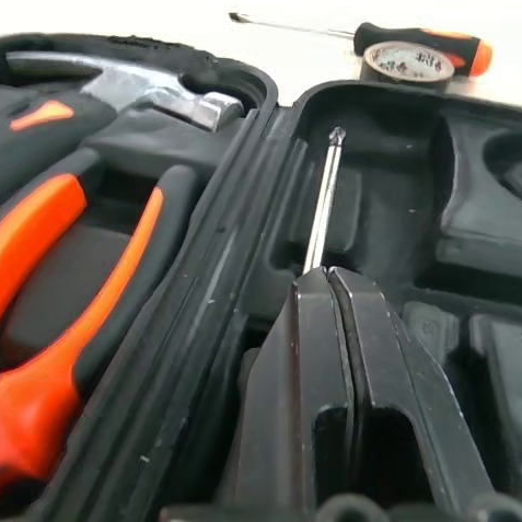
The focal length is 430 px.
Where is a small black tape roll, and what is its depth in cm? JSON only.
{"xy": [398, 62], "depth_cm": 25.4}
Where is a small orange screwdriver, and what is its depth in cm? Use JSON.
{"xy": [470, 54], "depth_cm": 25.5}
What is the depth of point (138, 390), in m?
0.094
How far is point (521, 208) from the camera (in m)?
0.149
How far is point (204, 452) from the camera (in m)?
0.094
